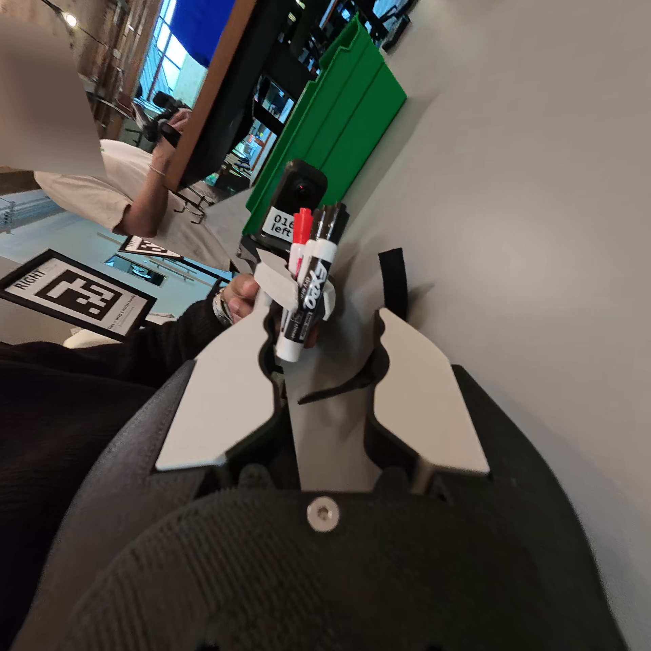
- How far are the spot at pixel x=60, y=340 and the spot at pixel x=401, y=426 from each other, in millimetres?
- Approx. 4424 millimetres.
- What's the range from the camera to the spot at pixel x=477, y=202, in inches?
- Approx. 7.5 inches.
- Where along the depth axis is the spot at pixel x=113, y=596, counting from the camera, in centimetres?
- Approx. 4.1 centimetres.
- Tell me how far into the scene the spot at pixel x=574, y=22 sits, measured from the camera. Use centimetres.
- Approx. 18.3 centimetres.
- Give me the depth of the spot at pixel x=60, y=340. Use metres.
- Approx. 3.198 metres.
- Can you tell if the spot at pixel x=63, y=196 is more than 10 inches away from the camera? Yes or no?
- Yes.
